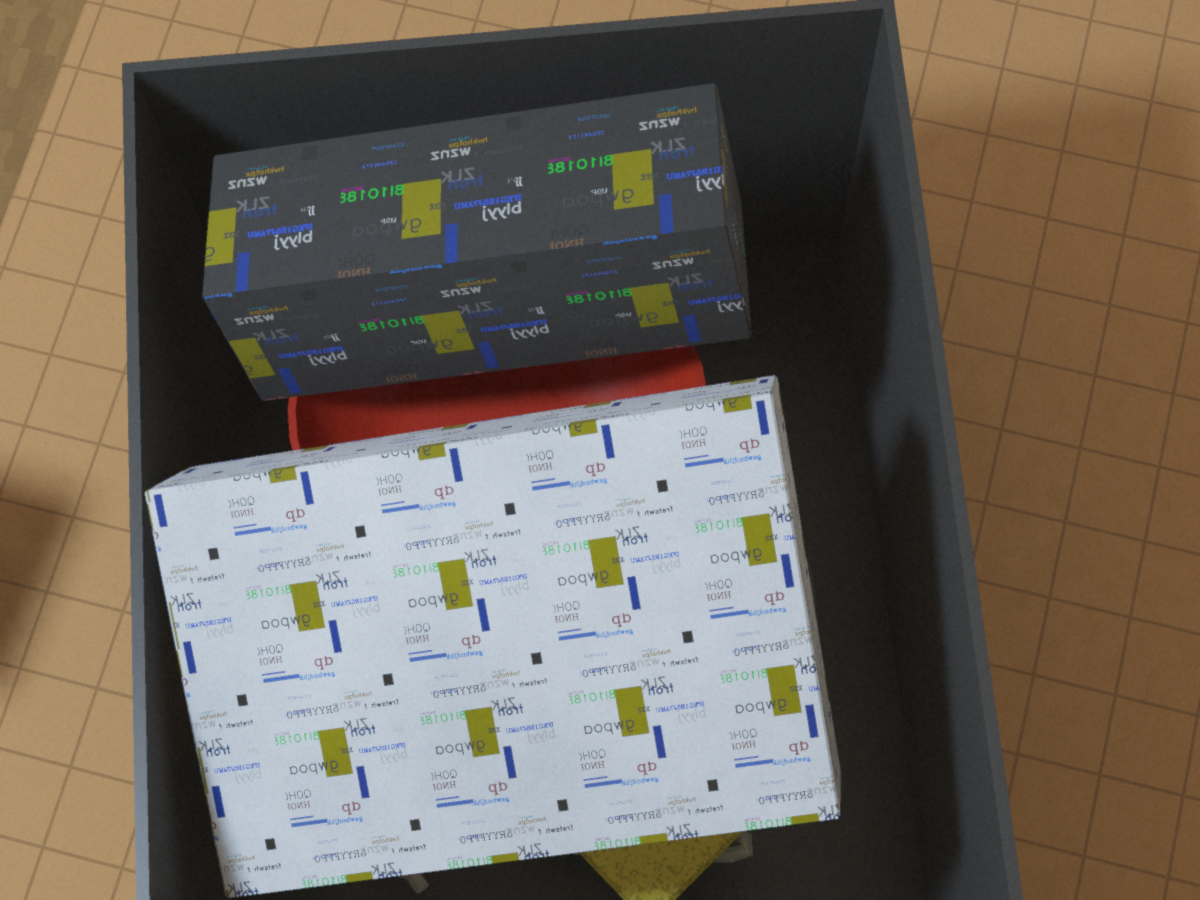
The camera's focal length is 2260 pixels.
How far does pixel (736, 321) lie from the point of view of this shot? Report lengths in inches.
approx. 33.8 inches
Pixel (774, 325) or the box at pixel (500, 640): which one is nearer the camera?
the box at pixel (500, 640)
Pixel (504, 585) — depth? Report lengths in inches.
approx. 31.2 inches
How far is pixel (551, 293) from me, looking through this camera? Report lengths in inches.
approx. 33.1 inches
From the box at pixel (500, 640), how far is pixel (504, 585)? Report lengths in inches.
approx. 0.8 inches
What's the distance to pixel (387, 437) from the camera position? Report lengths in inches.
approx. 33.1 inches
At what distance from the camera does pixel (130, 278) appear? Report lengths in inches.
approx. 33.2 inches
Estimate the distance between the camera and pixel (343, 339). Report lengths in inches.
approx. 33.9 inches
